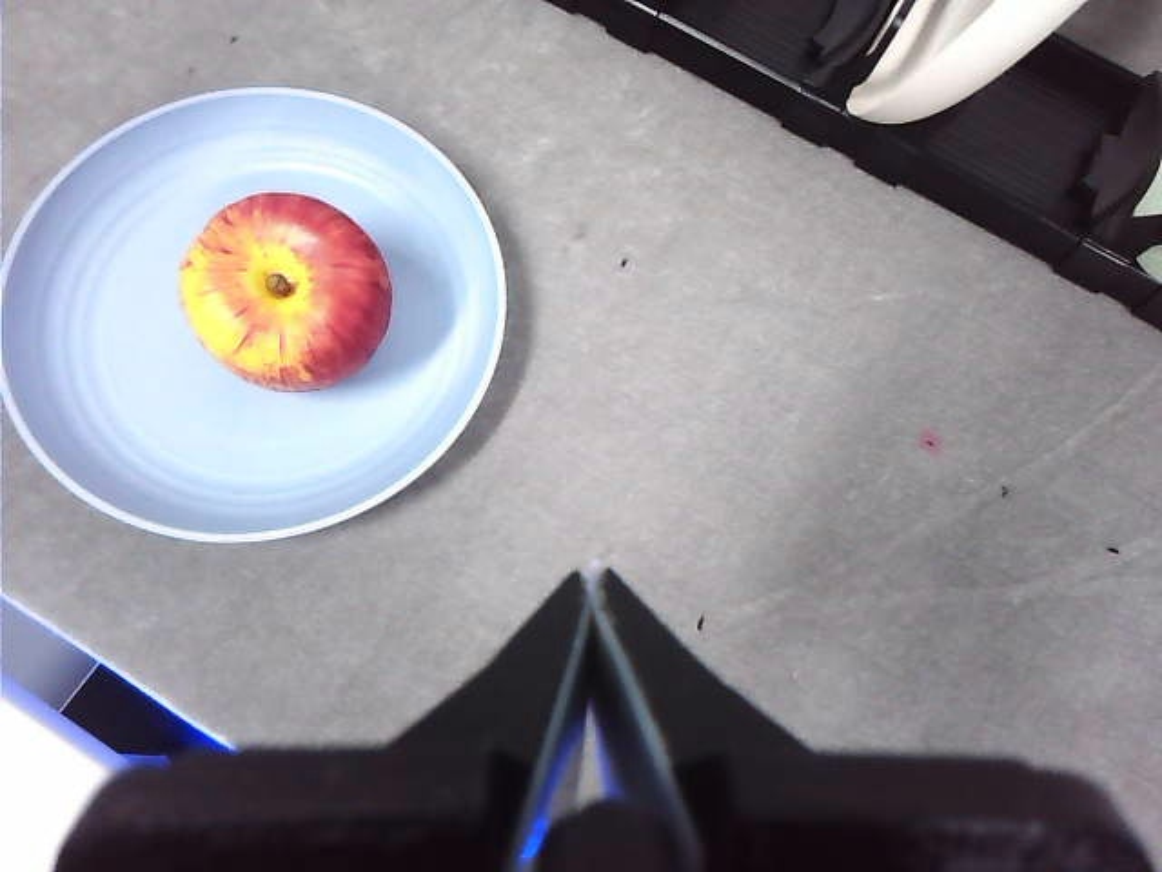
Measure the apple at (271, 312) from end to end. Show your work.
Physical size: about 7.1 cm
Opposite edges: (231, 367), (345, 214)
Size in the image = sqrt((345 - 231)^2 + (367 - 214)^2) = 191 px
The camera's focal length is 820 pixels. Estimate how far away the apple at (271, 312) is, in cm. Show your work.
Depth = focal length * physical size / size in the image = 820 * 7.1 / 191 = 30.5 cm
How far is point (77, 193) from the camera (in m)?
0.339
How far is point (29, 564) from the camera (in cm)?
31.4
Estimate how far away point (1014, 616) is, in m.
0.345
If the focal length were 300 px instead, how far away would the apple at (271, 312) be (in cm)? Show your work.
Depth = focal length * physical size / size in the image = 300 * 7.1 / 191 = 11.2 cm
